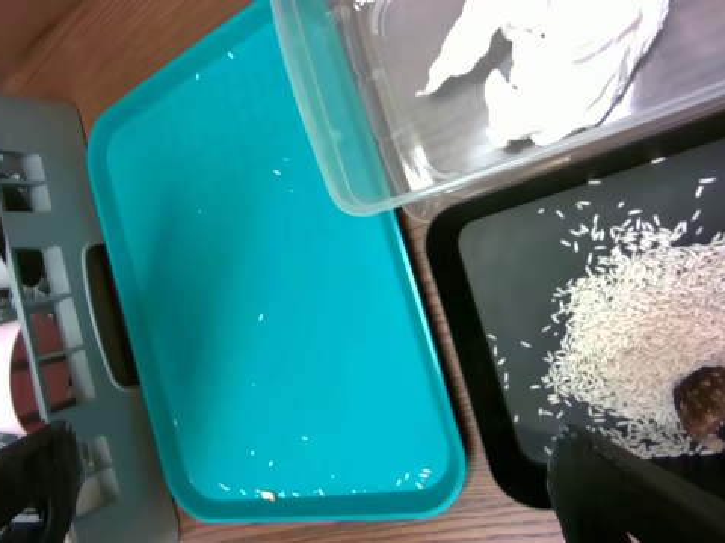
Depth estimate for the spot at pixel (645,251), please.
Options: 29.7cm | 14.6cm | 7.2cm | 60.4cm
29.7cm
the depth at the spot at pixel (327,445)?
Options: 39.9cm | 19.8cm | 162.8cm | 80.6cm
39.9cm
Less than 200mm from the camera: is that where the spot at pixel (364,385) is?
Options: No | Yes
No
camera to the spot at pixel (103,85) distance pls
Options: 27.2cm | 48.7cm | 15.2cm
48.7cm
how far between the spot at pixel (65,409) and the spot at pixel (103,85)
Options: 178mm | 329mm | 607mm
329mm
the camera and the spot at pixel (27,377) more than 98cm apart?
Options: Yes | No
No
